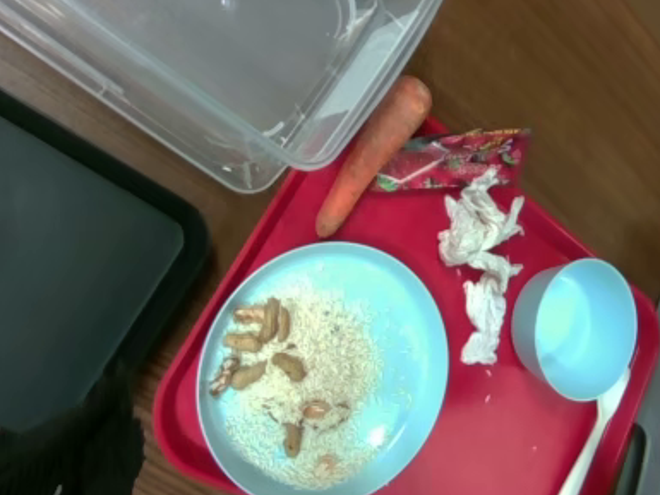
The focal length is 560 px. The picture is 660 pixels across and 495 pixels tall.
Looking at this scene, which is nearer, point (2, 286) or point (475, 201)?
point (2, 286)

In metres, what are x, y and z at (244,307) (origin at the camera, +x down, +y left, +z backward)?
(0.040, 0.055, -0.384)

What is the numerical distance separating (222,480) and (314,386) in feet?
0.268

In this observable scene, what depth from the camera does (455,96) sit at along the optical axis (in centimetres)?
45.2

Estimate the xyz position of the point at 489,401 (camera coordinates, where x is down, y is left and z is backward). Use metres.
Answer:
(0.131, -0.136, -0.464)

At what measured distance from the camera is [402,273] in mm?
411

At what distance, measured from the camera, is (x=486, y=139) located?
1.355ft

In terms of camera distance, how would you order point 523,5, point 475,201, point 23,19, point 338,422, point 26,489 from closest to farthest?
1. point 26,489
2. point 23,19
3. point 338,422
4. point 475,201
5. point 523,5

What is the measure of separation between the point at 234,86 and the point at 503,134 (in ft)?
0.656

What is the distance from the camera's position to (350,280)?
1.345 ft

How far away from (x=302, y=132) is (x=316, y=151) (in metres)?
0.069

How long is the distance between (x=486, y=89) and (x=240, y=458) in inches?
13.60

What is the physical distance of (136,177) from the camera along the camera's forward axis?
14.26 inches

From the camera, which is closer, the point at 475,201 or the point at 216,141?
the point at 216,141

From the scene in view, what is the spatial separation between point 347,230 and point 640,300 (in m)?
0.317

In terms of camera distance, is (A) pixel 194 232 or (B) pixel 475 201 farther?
(B) pixel 475 201

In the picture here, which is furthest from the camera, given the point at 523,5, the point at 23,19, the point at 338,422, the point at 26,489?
the point at 523,5

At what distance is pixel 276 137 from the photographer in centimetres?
39.6

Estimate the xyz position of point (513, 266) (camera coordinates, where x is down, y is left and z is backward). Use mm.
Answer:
(16, -155, -455)

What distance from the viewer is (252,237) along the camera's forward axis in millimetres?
378

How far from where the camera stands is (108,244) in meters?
0.358

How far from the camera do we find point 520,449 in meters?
0.476

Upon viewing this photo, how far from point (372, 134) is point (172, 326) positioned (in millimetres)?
183
